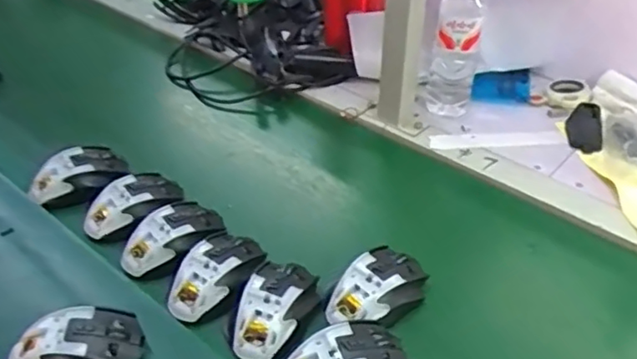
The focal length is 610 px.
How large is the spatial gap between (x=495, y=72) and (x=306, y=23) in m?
0.351

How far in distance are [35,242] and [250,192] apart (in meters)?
0.263

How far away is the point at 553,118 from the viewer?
899mm

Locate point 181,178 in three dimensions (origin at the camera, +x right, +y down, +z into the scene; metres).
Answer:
(-0.204, -0.002, 0.900)

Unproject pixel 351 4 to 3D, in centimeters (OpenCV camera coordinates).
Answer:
(5.1, -27.4, 95.7)

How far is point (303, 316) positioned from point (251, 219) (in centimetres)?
21.3

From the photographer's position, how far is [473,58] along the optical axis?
0.844 metres

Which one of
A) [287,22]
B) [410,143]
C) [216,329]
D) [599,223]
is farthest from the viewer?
[287,22]

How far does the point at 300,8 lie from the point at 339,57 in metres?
0.191

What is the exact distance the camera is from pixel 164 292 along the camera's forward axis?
63.5 cm

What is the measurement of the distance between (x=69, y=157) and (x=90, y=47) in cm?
60.8

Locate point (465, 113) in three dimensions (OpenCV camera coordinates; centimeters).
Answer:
(21.4, -9.7, 88.9)

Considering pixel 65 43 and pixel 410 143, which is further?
pixel 65 43

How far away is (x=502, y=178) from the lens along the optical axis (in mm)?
778

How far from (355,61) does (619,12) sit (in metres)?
0.372

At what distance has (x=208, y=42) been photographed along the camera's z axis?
107.0 centimetres

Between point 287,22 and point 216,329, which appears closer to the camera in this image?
point 216,329

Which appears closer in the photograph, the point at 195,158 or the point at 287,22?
the point at 195,158

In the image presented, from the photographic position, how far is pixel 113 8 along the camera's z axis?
128.1cm

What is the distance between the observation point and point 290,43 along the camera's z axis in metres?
1.045

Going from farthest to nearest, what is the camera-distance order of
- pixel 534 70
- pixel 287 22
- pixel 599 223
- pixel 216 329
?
pixel 287 22, pixel 534 70, pixel 599 223, pixel 216 329

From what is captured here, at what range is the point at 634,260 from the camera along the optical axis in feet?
2.248

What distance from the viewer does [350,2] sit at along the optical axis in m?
0.957
